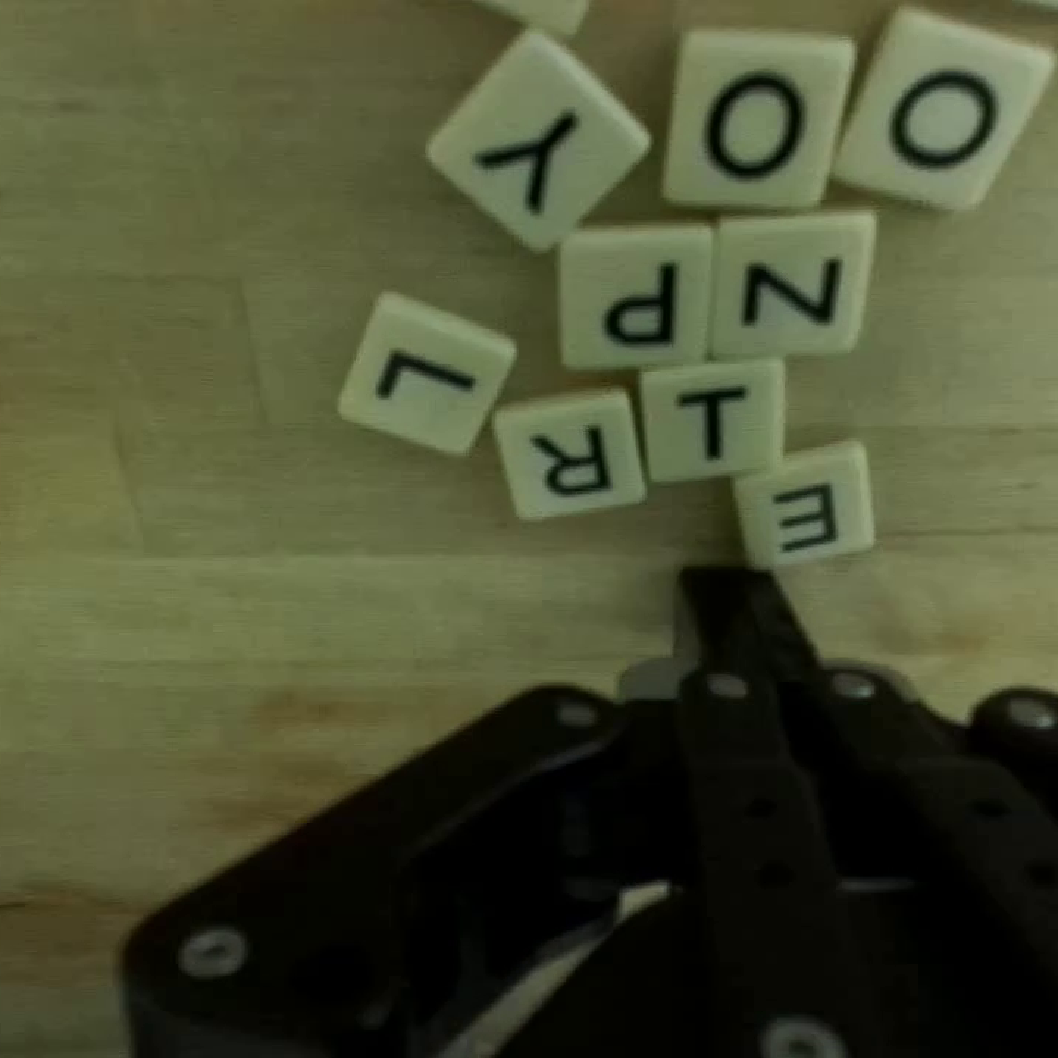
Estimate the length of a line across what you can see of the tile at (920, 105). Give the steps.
Physical span ~ 1.9 cm
Edge pixels: (864, 86), (1018, 140)
Span in the image = sqrt((1018 - 864)**2 + (140 - 86)**2) = 163 px
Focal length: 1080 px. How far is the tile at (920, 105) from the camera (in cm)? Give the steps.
Depth = focal length * physical span / span in the image = 1080 * 1.9 / 163 = 12.6 cm
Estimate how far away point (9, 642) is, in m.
0.176
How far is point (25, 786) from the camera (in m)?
0.201
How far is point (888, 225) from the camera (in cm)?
13.1
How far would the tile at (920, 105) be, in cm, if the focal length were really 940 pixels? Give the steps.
Depth = focal length * physical span / span in the image = 940 * 1.9 / 163 = 11.0 cm
